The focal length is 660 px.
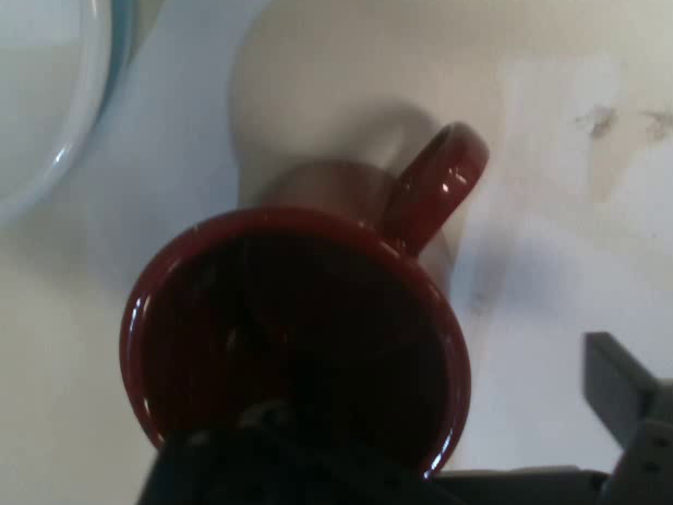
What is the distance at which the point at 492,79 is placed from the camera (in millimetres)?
232

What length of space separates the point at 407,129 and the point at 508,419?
0.129 metres

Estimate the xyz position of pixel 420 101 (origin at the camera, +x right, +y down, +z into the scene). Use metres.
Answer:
(0.030, -0.054, 0.238)

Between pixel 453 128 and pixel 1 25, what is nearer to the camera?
pixel 453 128

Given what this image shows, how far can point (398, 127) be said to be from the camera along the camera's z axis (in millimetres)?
243

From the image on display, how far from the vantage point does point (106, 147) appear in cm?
26.3

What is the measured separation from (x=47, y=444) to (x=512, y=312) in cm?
22.8

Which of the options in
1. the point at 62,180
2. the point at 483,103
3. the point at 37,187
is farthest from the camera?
the point at 62,180

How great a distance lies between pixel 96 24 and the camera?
7.36 inches

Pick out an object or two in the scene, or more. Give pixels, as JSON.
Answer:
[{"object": "red mug", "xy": [298, 331]}]

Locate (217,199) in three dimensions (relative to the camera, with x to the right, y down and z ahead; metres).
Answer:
(-0.047, -0.021, 0.263)

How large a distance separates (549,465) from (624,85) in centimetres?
15.7

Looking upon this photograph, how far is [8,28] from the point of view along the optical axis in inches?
9.78

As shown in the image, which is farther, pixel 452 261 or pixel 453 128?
pixel 452 261

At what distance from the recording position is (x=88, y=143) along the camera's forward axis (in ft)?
0.864

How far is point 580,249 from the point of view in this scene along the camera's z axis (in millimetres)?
249

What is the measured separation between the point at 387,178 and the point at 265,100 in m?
0.054

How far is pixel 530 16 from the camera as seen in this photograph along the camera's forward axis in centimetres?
22.3
